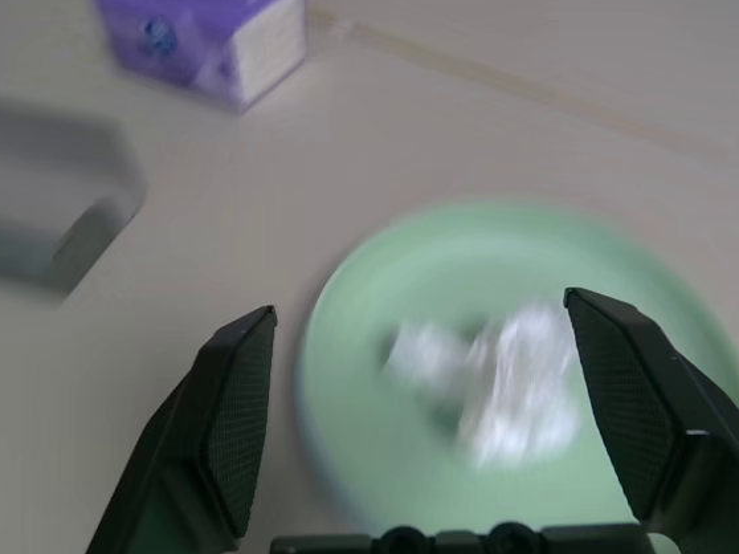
Depth-wise, point (213, 89) or point (678, 285): which comes first?

Measured from the camera, the closer of point (213, 89) and point (678, 285) is point (678, 285).

Who is nearer to the camera, point (642, 215) or point (539, 1)?

Weighing point (642, 215) against point (539, 1) for camera distance, the nearer is point (642, 215).

Find the real distance, not the image one, between point (31, 345) and point (560, 161). Round it.

The 3D distance between point (31, 345) and point (560, 161) comes to 0.35 metres.

Relative to the camera, is point (306, 252) nearer than point (560, 161)?

Yes

Tell me the distance from the viewpoint to point (31, 345). Round it.

The scene depth at point (31, 345) is 0.25 metres.

Calculate the distance from point (306, 252) to point (642, 215). Round it.

Straight-line distance, point (306, 252) to point (642, 215): 0.23 metres.

